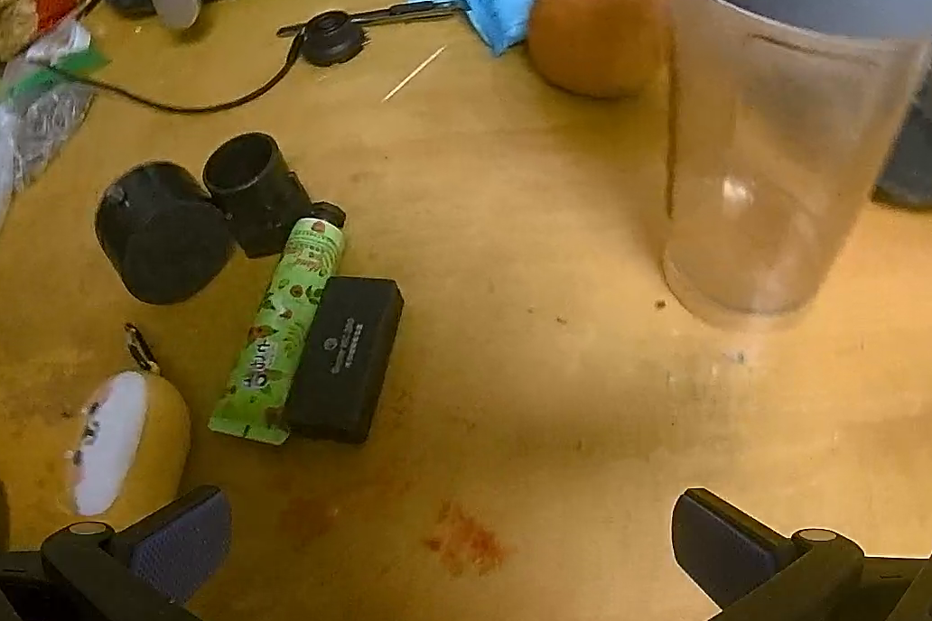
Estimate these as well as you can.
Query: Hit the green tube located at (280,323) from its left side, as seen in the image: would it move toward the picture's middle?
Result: Yes
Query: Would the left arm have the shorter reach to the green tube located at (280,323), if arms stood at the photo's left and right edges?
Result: Yes
